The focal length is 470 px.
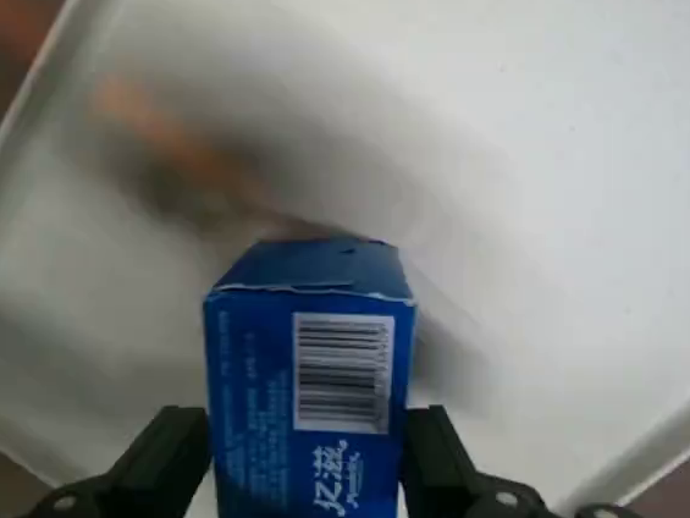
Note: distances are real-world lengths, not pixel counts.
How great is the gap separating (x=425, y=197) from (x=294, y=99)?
0.06 meters

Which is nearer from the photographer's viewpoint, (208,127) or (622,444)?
(208,127)

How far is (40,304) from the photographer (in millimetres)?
189

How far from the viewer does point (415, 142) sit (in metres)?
0.16

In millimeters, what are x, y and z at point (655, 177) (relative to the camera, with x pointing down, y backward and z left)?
(-27, -161, -104)

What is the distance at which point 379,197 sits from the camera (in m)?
0.17

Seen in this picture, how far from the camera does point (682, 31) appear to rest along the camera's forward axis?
15.0 cm

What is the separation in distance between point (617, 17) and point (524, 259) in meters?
0.08

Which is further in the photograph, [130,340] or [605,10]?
[130,340]

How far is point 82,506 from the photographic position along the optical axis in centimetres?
9.1

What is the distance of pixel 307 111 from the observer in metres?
0.16

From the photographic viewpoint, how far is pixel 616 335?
17.6 centimetres

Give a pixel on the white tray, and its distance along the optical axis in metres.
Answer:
(489, 158), 0.163 metres

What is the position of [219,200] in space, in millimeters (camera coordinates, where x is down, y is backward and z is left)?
(-21, -173, 46)

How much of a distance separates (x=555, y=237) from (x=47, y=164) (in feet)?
0.62

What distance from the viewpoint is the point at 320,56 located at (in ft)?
0.52

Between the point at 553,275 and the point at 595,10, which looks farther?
the point at 553,275

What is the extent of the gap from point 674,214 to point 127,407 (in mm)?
224

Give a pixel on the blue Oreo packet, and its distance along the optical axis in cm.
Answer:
(308, 396), 11.9 cm
